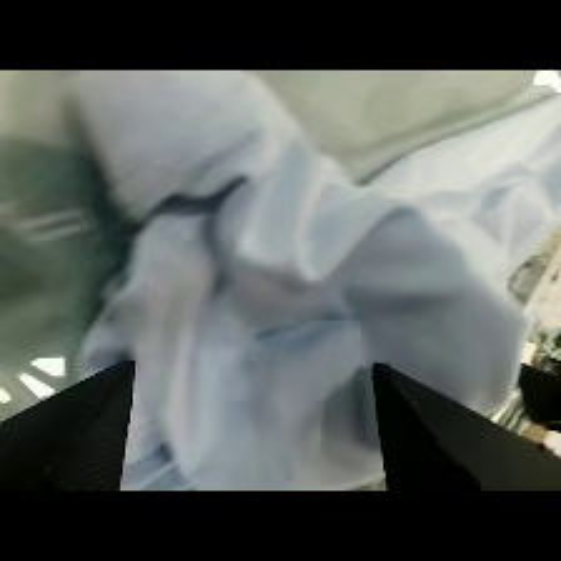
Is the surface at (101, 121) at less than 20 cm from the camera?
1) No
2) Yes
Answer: 2
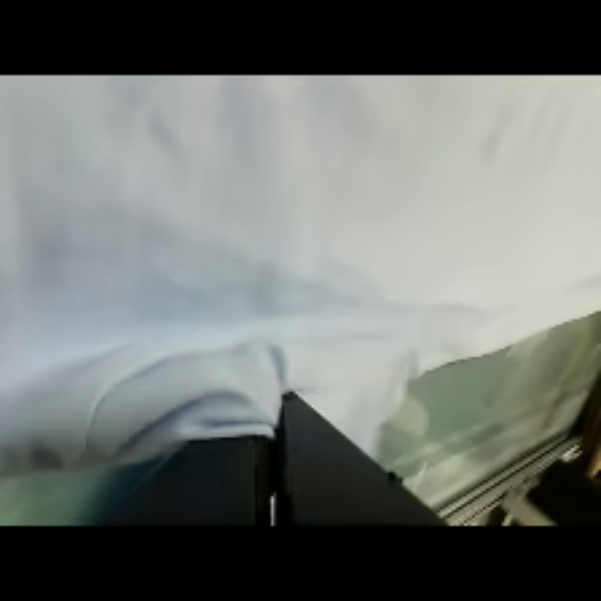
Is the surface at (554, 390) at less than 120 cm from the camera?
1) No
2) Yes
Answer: 2
